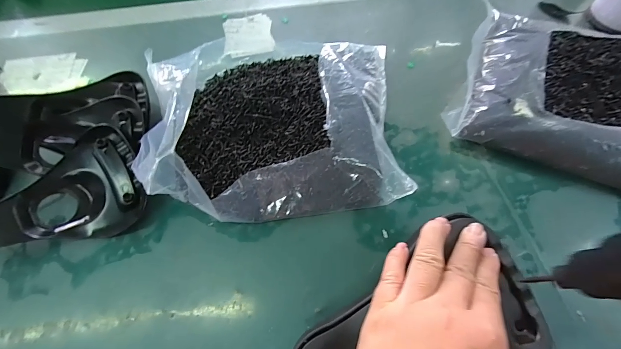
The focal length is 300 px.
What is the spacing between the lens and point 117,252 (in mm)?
293

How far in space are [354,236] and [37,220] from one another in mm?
310

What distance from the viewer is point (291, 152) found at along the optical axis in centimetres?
31.3

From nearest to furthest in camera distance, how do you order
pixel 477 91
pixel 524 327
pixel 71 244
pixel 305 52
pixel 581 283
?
1. pixel 581 283
2. pixel 524 327
3. pixel 71 244
4. pixel 477 91
5. pixel 305 52

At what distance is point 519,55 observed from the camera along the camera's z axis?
0.35 metres

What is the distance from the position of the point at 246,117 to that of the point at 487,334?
28.3 cm

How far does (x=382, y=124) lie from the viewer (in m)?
0.33

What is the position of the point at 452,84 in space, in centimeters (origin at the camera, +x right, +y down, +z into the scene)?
(17.3, -10.9, 36.0)

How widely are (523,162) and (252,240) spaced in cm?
29.3

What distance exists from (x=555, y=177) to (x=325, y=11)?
35.3cm

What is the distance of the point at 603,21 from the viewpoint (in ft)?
1.25

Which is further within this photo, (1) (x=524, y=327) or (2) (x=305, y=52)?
(2) (x=305, y=52)

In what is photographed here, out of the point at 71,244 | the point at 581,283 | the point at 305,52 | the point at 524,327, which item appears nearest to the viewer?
the point at 581,283

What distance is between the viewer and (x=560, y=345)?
0.25 meters

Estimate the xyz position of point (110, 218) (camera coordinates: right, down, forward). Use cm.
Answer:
(-20.5, 4.5, 30.4)

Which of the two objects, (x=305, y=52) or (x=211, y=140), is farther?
(x=305, y=52)

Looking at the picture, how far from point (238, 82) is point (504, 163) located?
0.31 metres

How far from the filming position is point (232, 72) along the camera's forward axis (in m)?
0.38

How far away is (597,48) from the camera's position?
0.34 meters

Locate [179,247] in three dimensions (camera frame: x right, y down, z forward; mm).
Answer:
(-131, 73, 296)

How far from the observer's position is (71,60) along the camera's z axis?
397mm

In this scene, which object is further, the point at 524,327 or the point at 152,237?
the point at 152,237

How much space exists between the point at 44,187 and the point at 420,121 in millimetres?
404
